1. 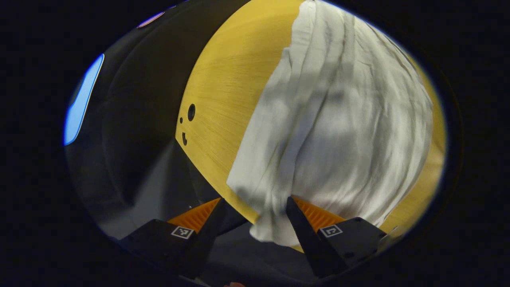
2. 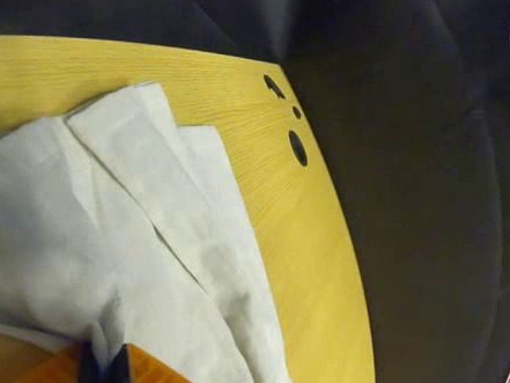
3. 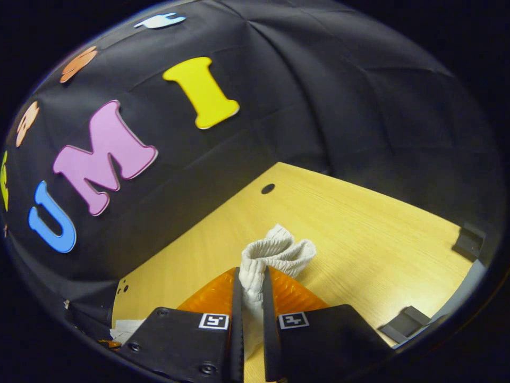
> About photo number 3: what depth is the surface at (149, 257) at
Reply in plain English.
About 24.1 inches.
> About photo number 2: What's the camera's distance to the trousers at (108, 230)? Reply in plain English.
The camera is 6.0 inches from the trousers at (108, 230).
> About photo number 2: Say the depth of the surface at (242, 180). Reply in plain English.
About 12.7 inches.
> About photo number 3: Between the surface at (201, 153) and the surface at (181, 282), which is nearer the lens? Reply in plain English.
It's the surface at (181, 282).
